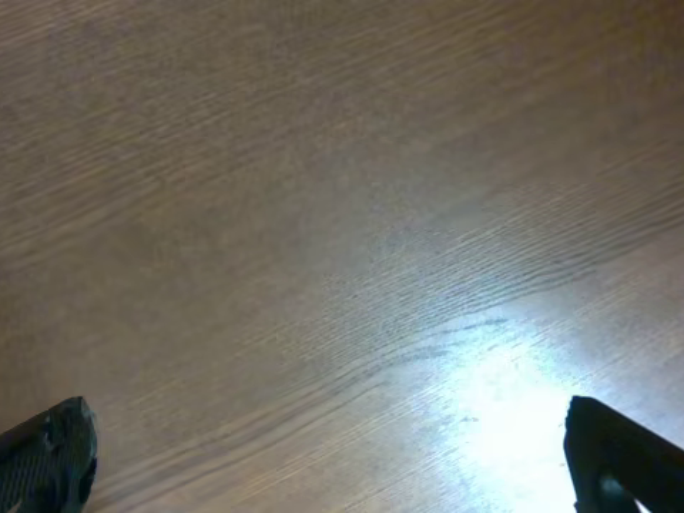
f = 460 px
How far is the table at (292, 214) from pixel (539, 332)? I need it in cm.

~20.1 centimetres.

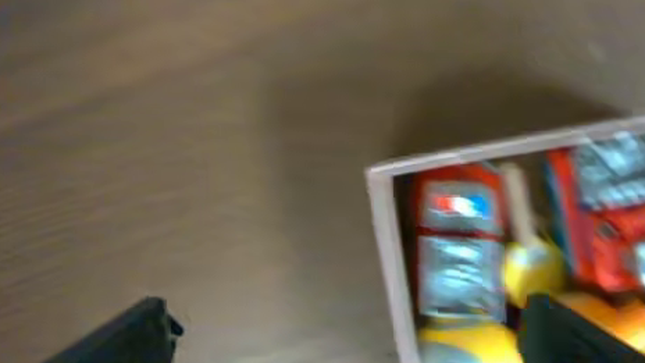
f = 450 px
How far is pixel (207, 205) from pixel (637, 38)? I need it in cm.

~34.4 centimetres.

